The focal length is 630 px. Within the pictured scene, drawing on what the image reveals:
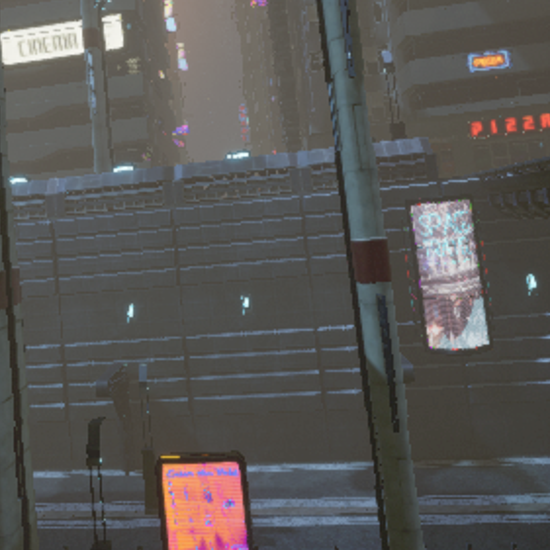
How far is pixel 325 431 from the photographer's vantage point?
3058cm

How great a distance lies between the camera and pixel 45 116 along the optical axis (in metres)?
40.9

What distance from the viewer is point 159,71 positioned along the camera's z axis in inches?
1878

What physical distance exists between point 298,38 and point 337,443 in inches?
982

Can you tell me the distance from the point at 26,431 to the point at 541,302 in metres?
22.2

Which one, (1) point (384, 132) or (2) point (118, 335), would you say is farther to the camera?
(1) point (384, 132)

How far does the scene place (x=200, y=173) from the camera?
97.8 feet

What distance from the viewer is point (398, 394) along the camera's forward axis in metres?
17.4

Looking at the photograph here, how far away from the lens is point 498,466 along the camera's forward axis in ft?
97.8

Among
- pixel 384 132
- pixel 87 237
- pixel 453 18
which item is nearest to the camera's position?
pixel 87 237

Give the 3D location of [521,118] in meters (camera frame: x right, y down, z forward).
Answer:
(14.81, -10.02, 41.66)

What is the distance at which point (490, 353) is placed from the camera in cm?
3023

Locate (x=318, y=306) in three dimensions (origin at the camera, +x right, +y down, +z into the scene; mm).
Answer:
(1705, 1219, 30083)

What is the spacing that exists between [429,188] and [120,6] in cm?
2428

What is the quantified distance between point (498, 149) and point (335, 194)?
1761 centimetres

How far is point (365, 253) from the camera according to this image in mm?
17002

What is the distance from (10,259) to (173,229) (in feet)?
39.3

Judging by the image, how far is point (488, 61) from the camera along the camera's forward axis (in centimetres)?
3849

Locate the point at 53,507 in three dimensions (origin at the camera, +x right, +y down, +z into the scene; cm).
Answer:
(-928, 952, 2636)

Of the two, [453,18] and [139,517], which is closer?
[139,517]

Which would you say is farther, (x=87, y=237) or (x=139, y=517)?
(x=87, y=237)

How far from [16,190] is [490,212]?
22.1m

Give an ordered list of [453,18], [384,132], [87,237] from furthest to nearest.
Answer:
1. [384,132]
2. [453,18]
3. [87,237]
